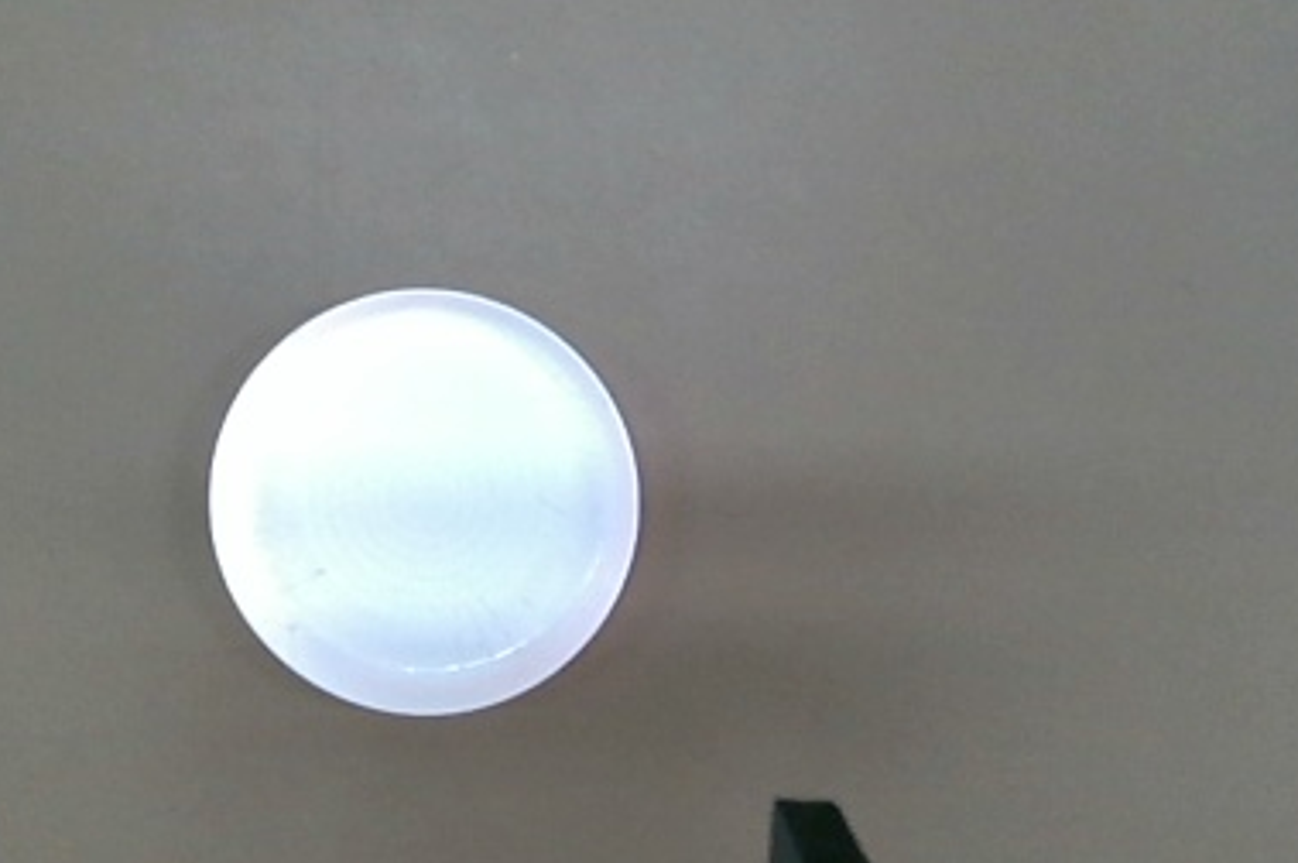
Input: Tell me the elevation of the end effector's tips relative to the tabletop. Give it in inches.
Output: about 16.7 in
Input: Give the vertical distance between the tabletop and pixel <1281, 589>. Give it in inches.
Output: about 0.0 in
